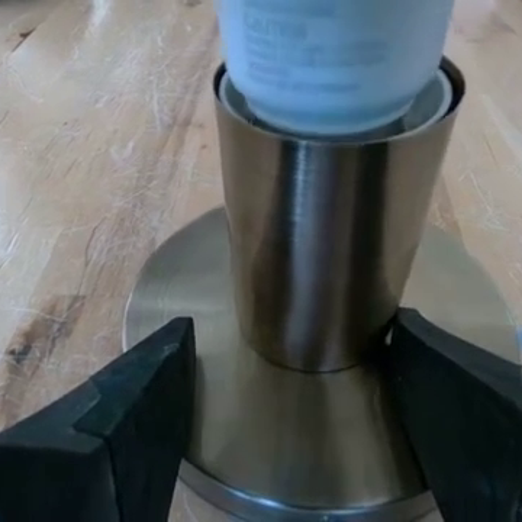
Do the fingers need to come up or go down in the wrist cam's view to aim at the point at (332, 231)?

up

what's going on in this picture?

a gripper's two dark fingers are on either side of a brushed metal cylinder on a round metal base, with a whitish cup-like object sitting in its open top, all on a scratched wooden table.

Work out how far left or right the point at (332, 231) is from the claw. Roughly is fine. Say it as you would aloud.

five millimetres right

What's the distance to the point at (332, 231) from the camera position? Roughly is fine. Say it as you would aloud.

eighty millimetres

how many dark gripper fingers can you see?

there are two of them.

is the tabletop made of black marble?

no, it's a light wooden surface with scratches on it.

